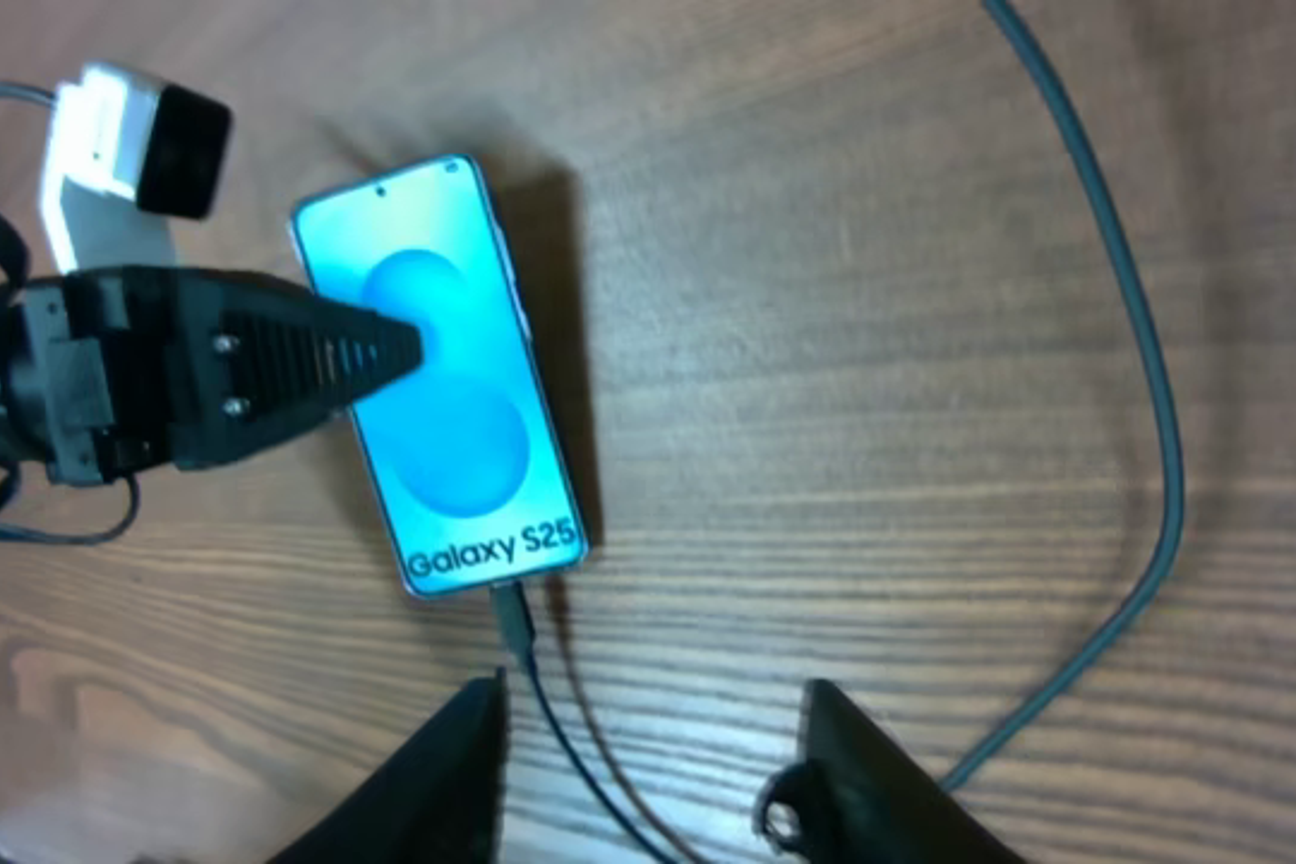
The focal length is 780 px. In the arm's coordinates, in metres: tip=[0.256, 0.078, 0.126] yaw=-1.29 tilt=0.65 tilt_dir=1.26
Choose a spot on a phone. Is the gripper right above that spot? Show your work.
Phone: at (397, 236)
Going straight down, the gripper lands at: (926, 525)
Error right in the picture ≈ -0.168 m
Error up in the picture ≈ 0.086 m
Picture right, in the arm's axes = (cos(yaw), sin(yaw)) = (cos(-1.29), sin(-1.29)) = (0.277, -0.961)
Picture up, in the arm's axes = (-sin(yaw), cos(yaw)) = (0.961, 0.277)
Move = error right * picture right + error up * picture up = -0.168 * (0.277, -0.961) + 0.086 * (0.961, 0.277) = (0.036, 0.185) m
New position = tip + move = (0.256, 0.078) + (0.036, 0.185) = (0.292, 0.263) m
Distance to move = sqrt(0.036^2 + 0.185^2) = 0.188 m
Lined up (within 0.02 m)? 0.188 >= 0.02, so no
